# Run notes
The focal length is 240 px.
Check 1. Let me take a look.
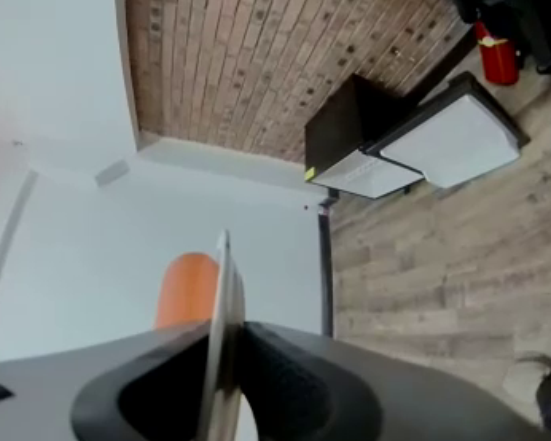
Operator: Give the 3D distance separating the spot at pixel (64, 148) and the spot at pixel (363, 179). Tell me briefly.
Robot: Somewhere around 1.727 metres.
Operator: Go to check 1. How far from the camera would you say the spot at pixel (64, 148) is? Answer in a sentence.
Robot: The spot at pixel (64, 148) sits about 1.104 metres away.
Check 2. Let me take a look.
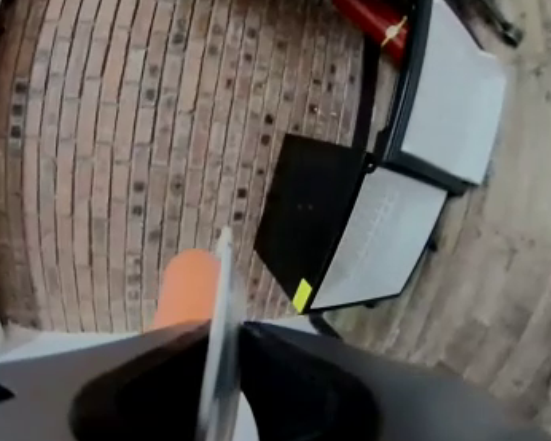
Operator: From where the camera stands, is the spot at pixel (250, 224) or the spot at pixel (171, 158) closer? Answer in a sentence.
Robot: The spot at pixel (171, 158) is the nearer one.
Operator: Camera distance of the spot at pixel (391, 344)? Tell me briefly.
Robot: Looks like 0.891 metres.
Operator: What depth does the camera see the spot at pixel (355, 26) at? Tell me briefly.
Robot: Estimated at 0.854 metres.
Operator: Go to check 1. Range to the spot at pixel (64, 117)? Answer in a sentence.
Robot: I'd say 0.939 metres.
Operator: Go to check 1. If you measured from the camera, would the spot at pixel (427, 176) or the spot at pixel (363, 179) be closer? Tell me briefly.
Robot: the spot at pixel (427, 176)
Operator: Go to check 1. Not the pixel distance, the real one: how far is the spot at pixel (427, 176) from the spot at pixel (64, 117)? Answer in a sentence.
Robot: It's about 1.779 metres.
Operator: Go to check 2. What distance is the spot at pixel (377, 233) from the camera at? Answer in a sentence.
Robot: It's 0.612 metres away.
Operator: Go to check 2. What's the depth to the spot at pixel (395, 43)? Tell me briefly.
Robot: Roughly 0.696 metres from the viewpoint.
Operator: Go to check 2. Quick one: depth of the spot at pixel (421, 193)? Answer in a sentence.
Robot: It's 0.624 metres away.
